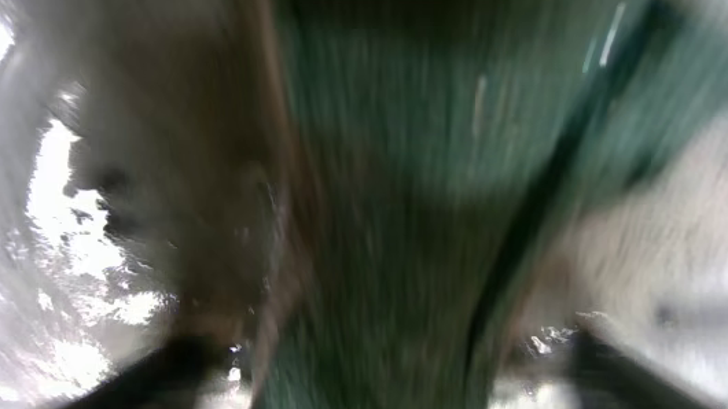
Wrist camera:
* **depth to pixel (566,361):** 3.5 inches
* **distance from camera to pixel (315,308):** 3.5 inches
* **pixel (506,205) distance from viewpoint:** 3.1 inches
* **pixel (280,387) distance from viewpoint:** 3.9 inches
* **pixel (425,212) distance from lens:** 3.1 inches
* **pixel (118,334) depth from viewpoint:** 3.4 inches
